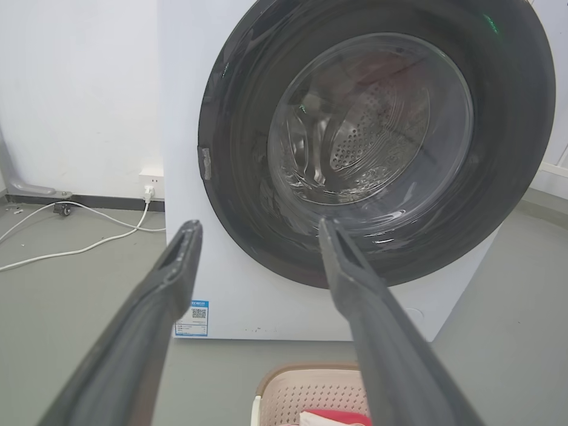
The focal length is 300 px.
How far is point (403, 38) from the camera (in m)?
0.374
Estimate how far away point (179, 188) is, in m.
0.469
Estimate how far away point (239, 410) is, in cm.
55.6
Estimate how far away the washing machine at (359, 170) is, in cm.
44.8
